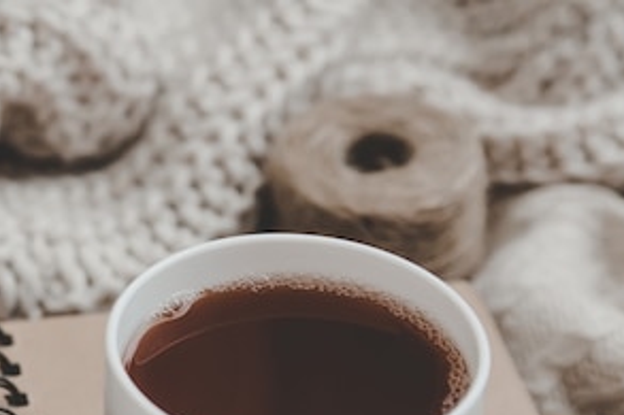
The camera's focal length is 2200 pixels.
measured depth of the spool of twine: 66.9 centimetres
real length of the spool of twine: 6.8 centimetres
